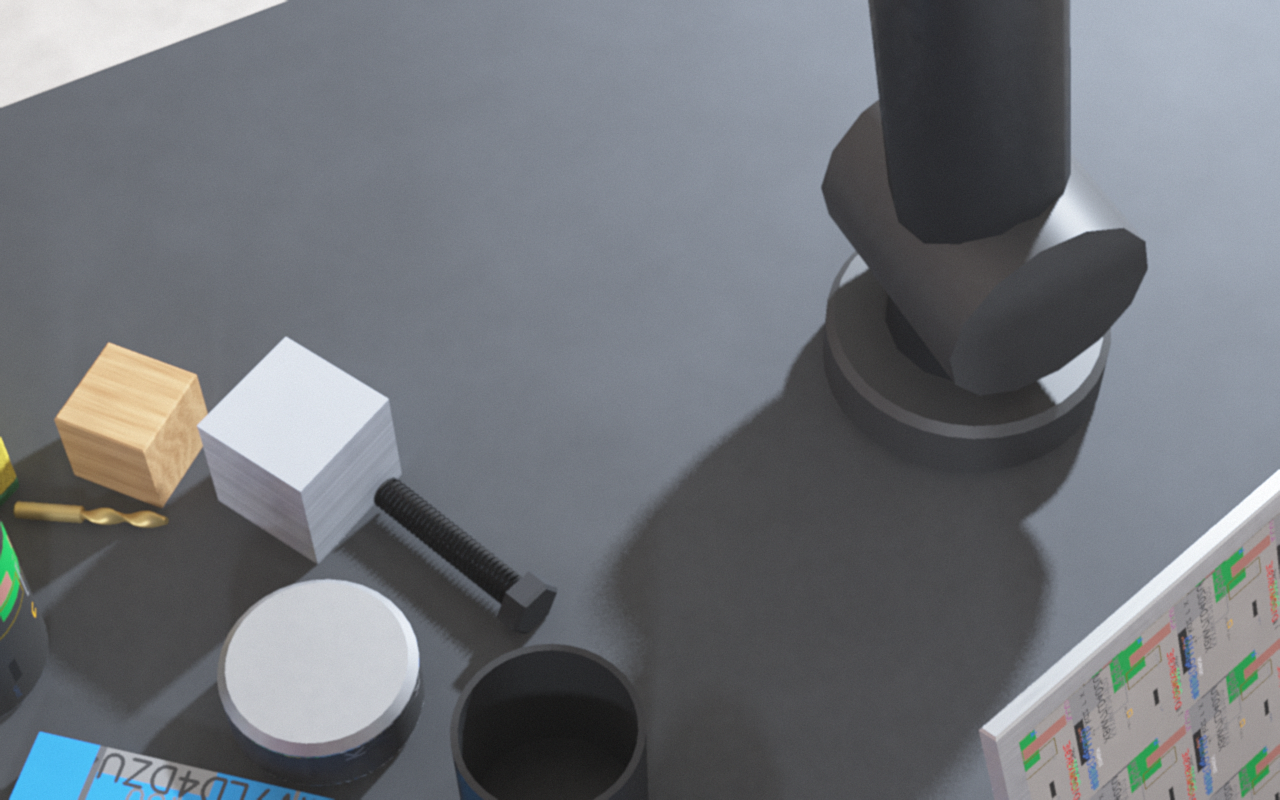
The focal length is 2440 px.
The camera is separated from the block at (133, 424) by 108.4cm.
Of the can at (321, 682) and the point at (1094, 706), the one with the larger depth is the can at (321, 682).
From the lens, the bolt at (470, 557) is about 107.2cm away.
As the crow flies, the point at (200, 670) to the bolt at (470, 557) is 12.7cm.
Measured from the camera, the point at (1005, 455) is 110.3cm away.
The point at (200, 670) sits 106.4cm from the camera.
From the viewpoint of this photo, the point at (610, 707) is 99.6cm away.
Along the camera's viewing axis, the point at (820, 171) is 122.3cm out.
